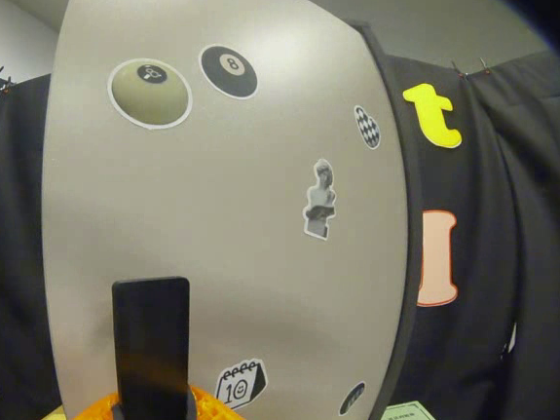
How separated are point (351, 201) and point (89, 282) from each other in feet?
0.665

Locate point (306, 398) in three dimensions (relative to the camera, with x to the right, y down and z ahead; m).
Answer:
(0.037, 0.171, 0.218)

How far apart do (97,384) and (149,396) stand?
3.1 cm

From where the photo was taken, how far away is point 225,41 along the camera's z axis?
0.608ft

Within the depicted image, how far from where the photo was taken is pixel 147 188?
136mm

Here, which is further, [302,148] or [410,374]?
[410,374]

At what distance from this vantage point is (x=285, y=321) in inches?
7.68

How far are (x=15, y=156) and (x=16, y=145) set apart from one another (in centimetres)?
4.4

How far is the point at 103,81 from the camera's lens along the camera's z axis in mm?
125

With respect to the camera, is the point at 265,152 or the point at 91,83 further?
the point at 265,152

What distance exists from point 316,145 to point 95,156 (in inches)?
6.02

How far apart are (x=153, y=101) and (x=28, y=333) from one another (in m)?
0.921

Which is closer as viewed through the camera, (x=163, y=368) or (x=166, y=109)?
(x=163, y=368)

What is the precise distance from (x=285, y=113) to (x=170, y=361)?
0.602 ft

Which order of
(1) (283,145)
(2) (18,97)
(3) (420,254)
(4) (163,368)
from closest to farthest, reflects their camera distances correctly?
(4) (163,368) < (1) (283,145) < (3) (420,254) < (2) (18,97)

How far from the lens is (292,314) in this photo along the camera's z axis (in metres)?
0.199

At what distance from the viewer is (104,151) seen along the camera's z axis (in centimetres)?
12.3

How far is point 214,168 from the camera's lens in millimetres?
164

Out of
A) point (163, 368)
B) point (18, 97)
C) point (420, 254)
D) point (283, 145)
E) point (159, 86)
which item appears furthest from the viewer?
point (18, 97)

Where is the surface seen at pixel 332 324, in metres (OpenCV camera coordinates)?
(0.048, 0.099, 0.233)

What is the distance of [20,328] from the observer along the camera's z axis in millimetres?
600

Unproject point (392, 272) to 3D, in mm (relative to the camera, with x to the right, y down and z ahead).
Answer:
(122, 65, 306)

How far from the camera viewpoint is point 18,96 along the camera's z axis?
0.714 metres
